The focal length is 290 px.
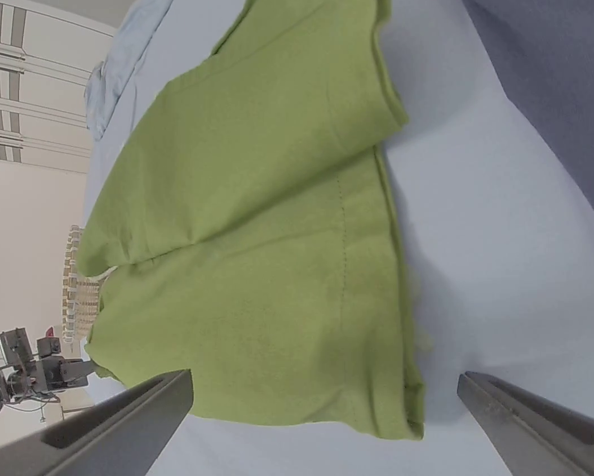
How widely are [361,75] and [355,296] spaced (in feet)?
0.265

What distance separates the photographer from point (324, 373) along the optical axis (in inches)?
4.25

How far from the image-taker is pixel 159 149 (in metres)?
0.216

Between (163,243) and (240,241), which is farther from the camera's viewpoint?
(163,243)

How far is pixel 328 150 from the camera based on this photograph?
0.374ft

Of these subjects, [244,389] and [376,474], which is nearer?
[376,474]

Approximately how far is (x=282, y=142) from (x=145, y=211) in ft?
0.515

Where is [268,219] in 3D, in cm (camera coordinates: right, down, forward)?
(-1.5, -1.0, 14.9)

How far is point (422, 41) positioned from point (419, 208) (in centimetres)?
7.4

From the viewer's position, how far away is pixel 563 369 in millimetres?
61

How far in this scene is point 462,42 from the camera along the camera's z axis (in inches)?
3.54

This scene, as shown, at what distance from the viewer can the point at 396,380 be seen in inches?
3.61

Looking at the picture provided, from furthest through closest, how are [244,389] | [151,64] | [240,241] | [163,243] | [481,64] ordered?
[151,64] > [163,243] > [240,241] > [244,389] > [481,64]

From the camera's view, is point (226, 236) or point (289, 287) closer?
point (289, 287)

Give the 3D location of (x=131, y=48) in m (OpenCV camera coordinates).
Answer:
(-0.446, -0.496, 0.635)

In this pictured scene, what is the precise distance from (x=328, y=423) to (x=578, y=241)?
0.123 meters

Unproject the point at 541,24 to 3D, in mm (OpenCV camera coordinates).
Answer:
(69, -61, 54)

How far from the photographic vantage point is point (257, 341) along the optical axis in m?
0.138

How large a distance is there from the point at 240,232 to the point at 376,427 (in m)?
0.119

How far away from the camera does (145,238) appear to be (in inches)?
9.19

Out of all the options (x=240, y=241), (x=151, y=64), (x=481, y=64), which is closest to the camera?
(x=481, y=64)

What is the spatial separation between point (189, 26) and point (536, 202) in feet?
1.488

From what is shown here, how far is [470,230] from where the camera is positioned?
0.087m
